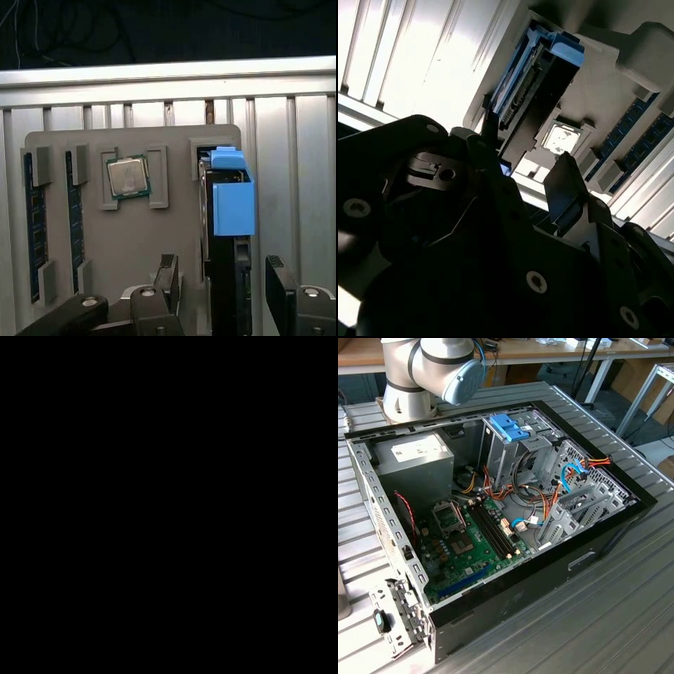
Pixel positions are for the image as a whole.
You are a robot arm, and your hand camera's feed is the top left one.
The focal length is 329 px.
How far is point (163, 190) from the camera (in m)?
0.304
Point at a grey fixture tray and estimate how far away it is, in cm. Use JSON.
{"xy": [179, 146], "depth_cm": 31.3}
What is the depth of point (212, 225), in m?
0.164
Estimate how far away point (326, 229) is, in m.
0.323
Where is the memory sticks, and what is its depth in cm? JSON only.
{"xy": [31, 221], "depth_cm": 29.0}
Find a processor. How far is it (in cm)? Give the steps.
Location: (127, 177)
Endpoints: (108, 180), (148, 174)
Size in the image = √((148 - 108)² + (180 - 174)²) = 40 px
Real size ≈ 3.7 cm
Depth = focal length × real size / size in the image = 329 × 3.7 / 40 = 30.4 cm
